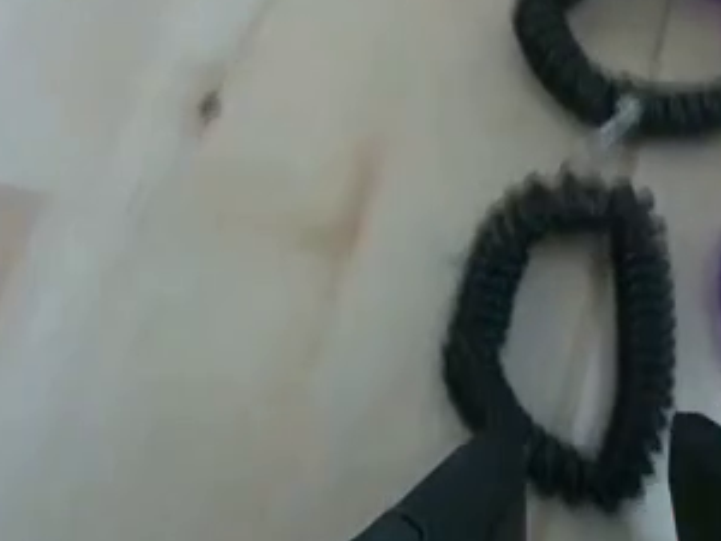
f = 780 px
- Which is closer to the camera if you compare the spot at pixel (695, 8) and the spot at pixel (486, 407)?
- the spot at pixel (486, 407)
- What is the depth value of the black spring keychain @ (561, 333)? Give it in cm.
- 12.9 centimeters
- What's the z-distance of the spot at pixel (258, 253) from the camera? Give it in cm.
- 14.0 centimeters
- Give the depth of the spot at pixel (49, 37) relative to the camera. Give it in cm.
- 15.9 centimeters
